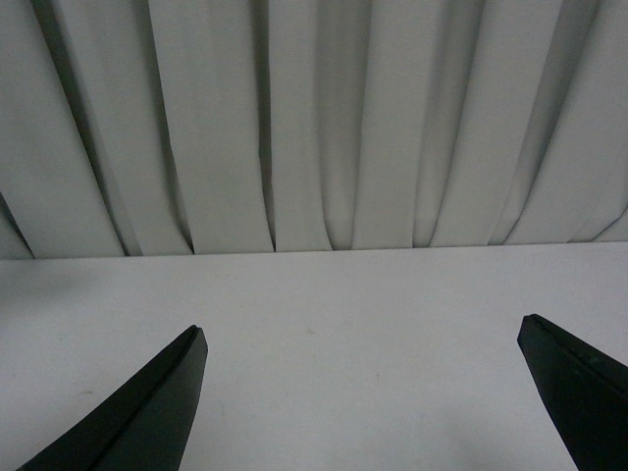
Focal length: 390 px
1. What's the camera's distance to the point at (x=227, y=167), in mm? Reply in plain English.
The range from the camera to the point at (x=227, y=167) is 511 mm.
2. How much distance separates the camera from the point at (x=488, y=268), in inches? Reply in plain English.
In camera coordinates, the point at (x=488, y=268) has a depth of 23.0 in.
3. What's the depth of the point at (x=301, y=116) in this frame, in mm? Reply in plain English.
The camera is separated from the point at (x=301, y=116) by 466 mm.
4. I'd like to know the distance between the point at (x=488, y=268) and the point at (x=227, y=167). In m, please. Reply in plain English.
The Euclidean distance from the point at (x=488, y=268) to the point at (x=227, y=167) measures 0.405 m.
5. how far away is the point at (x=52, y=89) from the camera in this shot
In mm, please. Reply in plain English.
From the viewpoint of this photo, the point at (x=52, y=89) is 460 mm away.
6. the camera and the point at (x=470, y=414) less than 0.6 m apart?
yes
